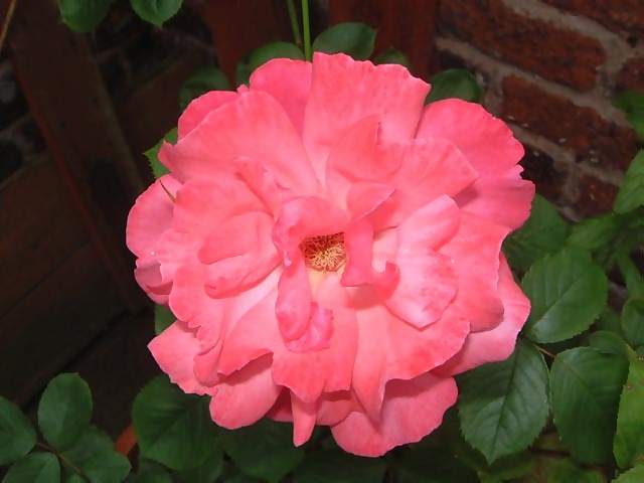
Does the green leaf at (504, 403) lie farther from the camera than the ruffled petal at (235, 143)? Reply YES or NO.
YES

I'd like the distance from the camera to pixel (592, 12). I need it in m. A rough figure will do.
About 0.44 m

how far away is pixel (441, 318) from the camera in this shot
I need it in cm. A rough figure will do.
About 30 cm

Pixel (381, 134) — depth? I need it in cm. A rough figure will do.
About 30 cm

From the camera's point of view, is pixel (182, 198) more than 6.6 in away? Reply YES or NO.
YES

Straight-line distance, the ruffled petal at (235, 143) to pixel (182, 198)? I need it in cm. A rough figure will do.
About 2 cm

